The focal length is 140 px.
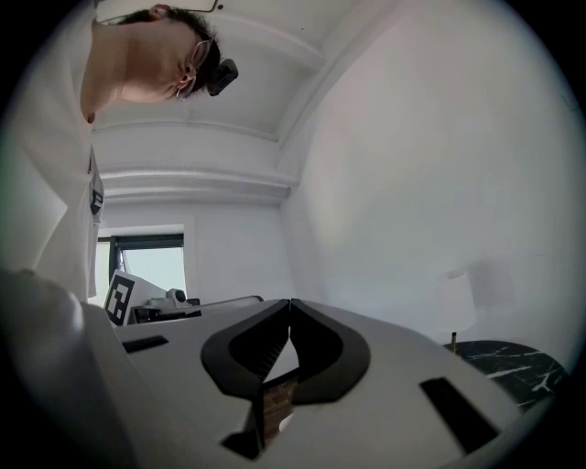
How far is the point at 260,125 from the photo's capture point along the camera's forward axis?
1.738 m

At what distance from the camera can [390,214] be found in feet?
2.042

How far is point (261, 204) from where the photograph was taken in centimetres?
154.4

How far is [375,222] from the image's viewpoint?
693mm

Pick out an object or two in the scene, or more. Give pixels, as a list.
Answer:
- lamp (457, 301)

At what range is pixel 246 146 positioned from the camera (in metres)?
1.631

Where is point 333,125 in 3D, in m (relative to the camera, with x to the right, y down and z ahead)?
(0.305, -0.810, 0.875)

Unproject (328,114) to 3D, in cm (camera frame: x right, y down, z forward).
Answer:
(28.1, -95.2, 90.2)

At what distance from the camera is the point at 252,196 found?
1.350 metres

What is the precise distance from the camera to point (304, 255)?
1.268m

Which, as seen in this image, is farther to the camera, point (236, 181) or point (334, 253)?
point (236, 181)

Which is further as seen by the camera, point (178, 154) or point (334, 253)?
point (178, 154)

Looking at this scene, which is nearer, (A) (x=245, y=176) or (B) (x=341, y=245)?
(B) (x=341, y=245)

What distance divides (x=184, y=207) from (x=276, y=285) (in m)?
1.210

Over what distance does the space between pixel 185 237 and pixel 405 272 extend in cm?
161.9

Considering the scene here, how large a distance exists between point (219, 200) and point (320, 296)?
131.0 cm

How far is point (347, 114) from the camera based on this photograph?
2.474 ft

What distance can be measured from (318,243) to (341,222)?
289mm
